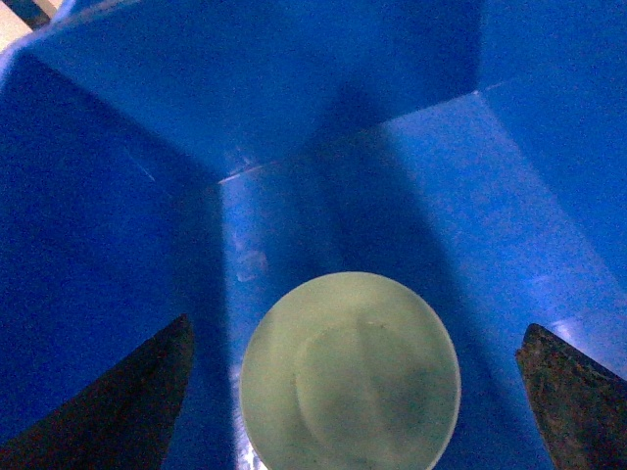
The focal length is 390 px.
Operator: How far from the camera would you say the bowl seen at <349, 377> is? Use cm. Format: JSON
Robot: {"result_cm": 25.6}
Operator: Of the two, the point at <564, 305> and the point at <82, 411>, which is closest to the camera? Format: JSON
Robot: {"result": "point at <82, 411>"}
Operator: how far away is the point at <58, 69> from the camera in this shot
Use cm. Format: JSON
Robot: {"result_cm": 27.7}
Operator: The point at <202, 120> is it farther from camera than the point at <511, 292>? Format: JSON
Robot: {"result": true}
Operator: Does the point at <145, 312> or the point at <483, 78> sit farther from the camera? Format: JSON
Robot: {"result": "point at <483, 78>"}
